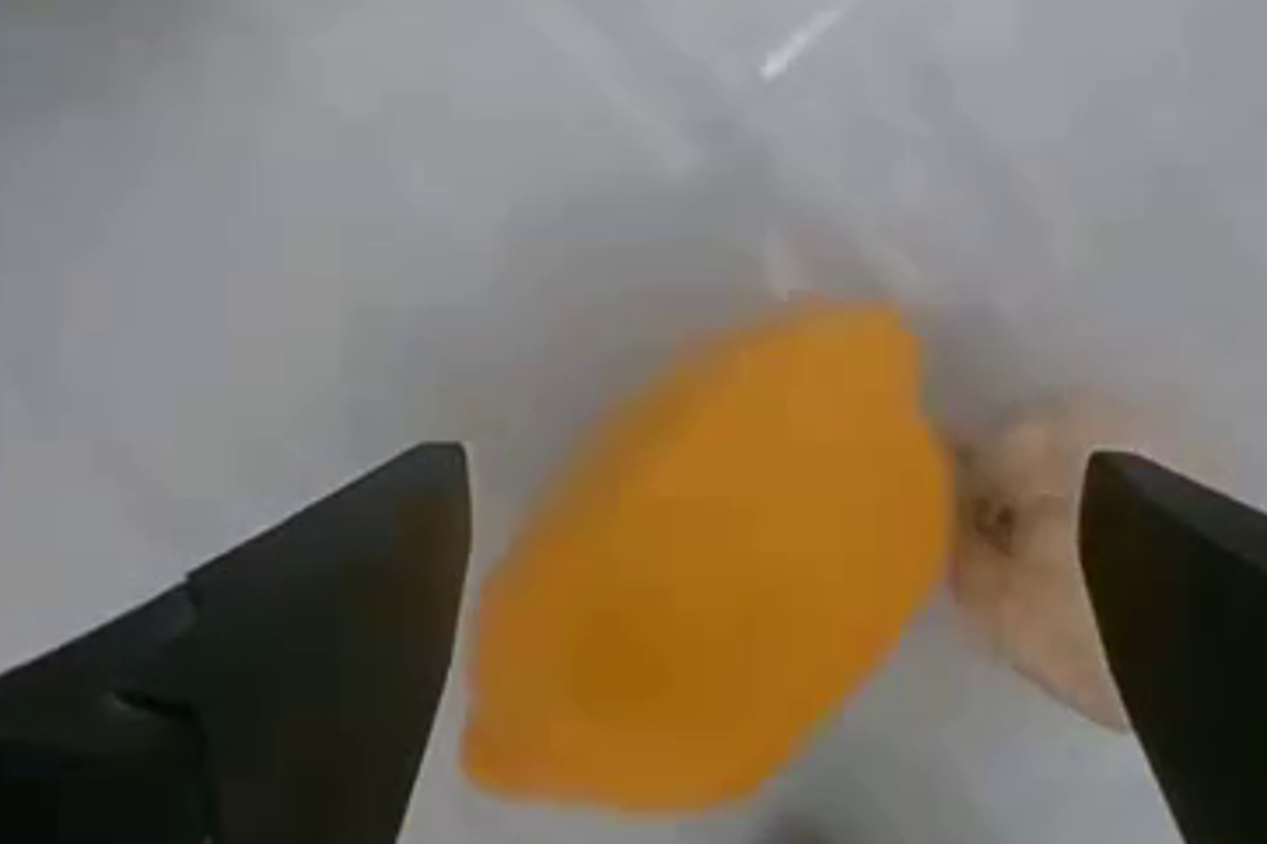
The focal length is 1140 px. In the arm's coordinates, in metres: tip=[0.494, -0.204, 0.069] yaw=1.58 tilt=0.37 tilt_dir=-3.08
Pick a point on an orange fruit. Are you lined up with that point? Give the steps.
Orange fruit: at (712, 558)
Going straight down, the gripper lands at: (773, 457)
Gap right in the picture ≈ -0.007 m
Gap up in the picture ≈ -0.012 m
Picture right, in the arm's axes = (cos(yaw), sin(yaw)) = (cos(1.58), sin(1.58)) = (-0.009, 1.000)
Picture up, in the arm's axes = (-sin(yaw), cos(yaw)) = (-1.000, -0.009)
Move = gap right · picture right + gap up · picture up = -0.007 · (-0.009, 1.000) + (-0.012) · (-1.000, -0.009) = (0.012, -0.007) m
Goal = tip + move = (0.494, -0.204) + (0.012, -0.007) = (0.506, -0.211) m
Distance to move = √(0.012² + (-0.007)²) = 0.014 m
Lined up (within 0.02 m)? 0.014 < 0.02, so yes
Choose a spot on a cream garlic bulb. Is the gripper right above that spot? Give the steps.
Cream garlic bulb: at (1044, 576)
Going straight down, the gripper lands at: (773, 457)
Gap right in the picture ≈ 0.037 m
Gap up in the picture ≈ -0.018 m
Picture right, in the arm's axes = (cos(yaw), sin(yaw)) = (cos(1.58), sin(1.58)) = (-0.009, 1.000)
Picture up, in the arm's axes = (-sin(yaw), cos(yaw)) = (-1.000, -0.009)
Move = gap right · picture right + gap up · picture up = 0.037 · (-0.009, 1.000) + (-0.018) · (-1.000, -0.009) = (0.018, 0.037) m
Goal = tip + move = (0.494, -0.204) + (0.018, 0.037) = (0.512, -0.167) m
Distance to move = √(0.018² + 0.037²) = 0.041 m
Lined up (within 0.02 m)? 0.041 ≥ 0.02, so no
